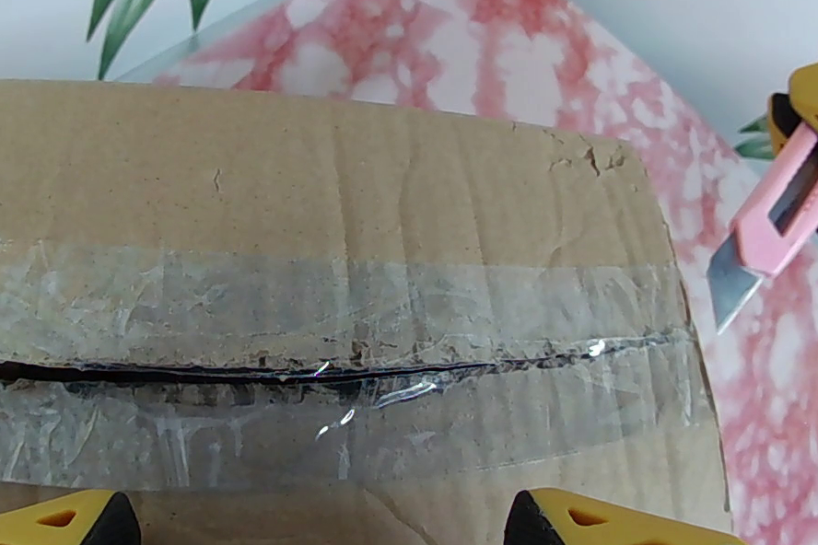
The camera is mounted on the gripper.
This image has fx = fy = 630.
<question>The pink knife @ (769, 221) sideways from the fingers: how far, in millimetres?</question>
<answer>Right 144 mm.</answer>
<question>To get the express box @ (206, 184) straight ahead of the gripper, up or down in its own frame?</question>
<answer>Up.</answer>
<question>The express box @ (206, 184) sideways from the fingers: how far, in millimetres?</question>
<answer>Left 16 mm.</answer>
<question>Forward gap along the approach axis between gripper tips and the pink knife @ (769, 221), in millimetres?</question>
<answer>65 mm.</answer>
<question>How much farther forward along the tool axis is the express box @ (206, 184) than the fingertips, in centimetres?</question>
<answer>5.7 cm.</answer>
